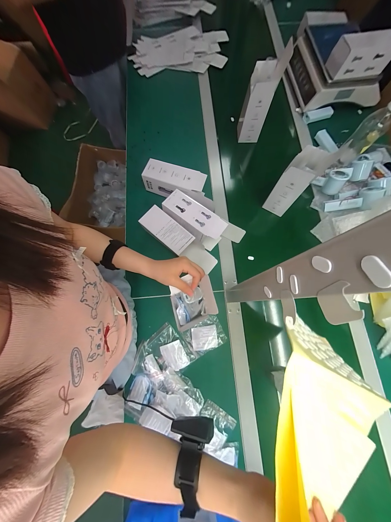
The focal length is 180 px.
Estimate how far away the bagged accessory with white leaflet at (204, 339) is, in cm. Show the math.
Opposite edges: (188, 347), (221, 326)
Actual span ≈ 10.9 cm
Span in pixels = √((221 - 188)² + (347 - 326)²) = 39 px
Depth = focal length · actual span / span in pixels = 180 · 10.9 / 39 = 50.3 cm
